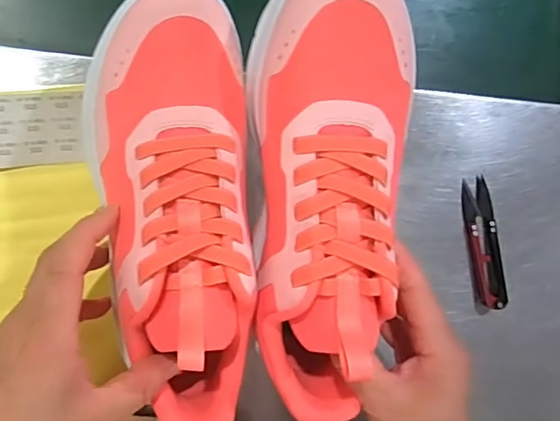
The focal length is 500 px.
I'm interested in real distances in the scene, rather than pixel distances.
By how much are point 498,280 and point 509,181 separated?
11.7 cm

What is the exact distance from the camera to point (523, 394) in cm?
51.1

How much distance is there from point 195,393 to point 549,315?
1.136 ft

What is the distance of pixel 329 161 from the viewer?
25.4 cm

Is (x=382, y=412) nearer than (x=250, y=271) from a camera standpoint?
No

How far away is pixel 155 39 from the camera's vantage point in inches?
10.26

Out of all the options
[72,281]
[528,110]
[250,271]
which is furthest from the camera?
[528,110]

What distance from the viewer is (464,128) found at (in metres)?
0.52

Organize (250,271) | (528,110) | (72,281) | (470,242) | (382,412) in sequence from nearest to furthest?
1. (72,281)
2. (250,271)
3. (382,412)
4. (470,242)
5. (528,110)

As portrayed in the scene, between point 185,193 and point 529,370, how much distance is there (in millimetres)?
405

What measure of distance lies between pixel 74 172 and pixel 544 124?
0.40m

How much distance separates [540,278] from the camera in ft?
1.63

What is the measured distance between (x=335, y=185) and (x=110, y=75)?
0.14m

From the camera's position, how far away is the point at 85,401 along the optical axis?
237mm

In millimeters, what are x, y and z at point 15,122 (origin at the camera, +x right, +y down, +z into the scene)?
(-175, -58, 313)

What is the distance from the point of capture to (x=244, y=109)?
28.7 centimetres

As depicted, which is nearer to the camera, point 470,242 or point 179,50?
point 179,50

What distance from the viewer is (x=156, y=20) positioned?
26.0 cm

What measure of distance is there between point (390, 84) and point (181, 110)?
111mm

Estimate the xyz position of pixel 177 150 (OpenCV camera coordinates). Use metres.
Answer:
(-0.054, -0.032, 0.259)

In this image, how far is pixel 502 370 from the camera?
1.716ft

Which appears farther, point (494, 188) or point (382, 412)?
point (494, 188)

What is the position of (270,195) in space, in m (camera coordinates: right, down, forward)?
(-0.006, -0.009, 0.273)
